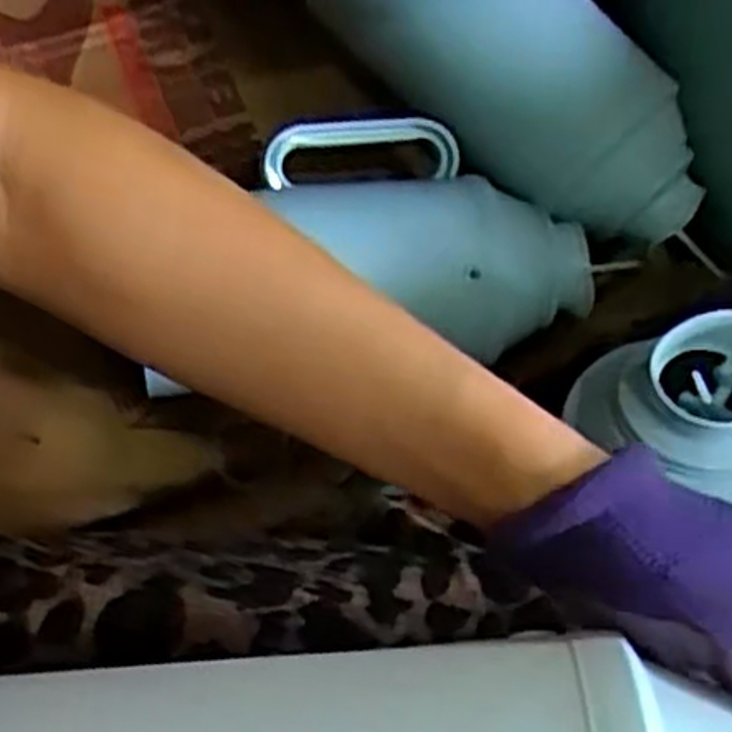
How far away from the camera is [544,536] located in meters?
0.356

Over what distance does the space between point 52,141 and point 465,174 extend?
53.0 cm

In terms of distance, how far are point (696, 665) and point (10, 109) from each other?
282 millimetres

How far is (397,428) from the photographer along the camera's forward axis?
37.3cm

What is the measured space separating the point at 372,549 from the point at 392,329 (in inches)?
5.06

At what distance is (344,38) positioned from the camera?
3.107 ft

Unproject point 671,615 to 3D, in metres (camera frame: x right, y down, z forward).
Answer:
(0.091, 0.075, 0.338)

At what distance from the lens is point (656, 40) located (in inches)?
34.72

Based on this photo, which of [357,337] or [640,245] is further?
[640,245]

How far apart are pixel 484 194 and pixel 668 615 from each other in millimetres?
533

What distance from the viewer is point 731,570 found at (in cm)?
34.0

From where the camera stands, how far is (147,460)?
0.870 metres

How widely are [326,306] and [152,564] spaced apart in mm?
160

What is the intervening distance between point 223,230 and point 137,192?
3.2cm

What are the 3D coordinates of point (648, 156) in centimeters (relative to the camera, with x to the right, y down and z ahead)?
(20.7, -15.4, 86.2)

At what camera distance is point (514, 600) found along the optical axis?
1.399 ft

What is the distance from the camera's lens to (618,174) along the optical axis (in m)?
0.855

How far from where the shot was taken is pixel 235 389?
0.396 m

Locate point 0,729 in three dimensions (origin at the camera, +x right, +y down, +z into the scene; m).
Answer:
(-0.118, 0.117, 0.341)
